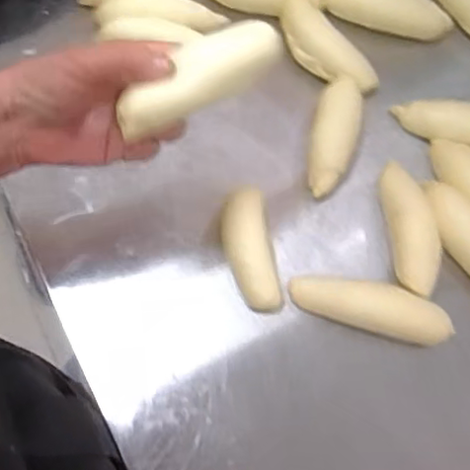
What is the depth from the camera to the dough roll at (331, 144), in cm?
50.4
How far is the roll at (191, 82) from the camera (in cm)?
35.1
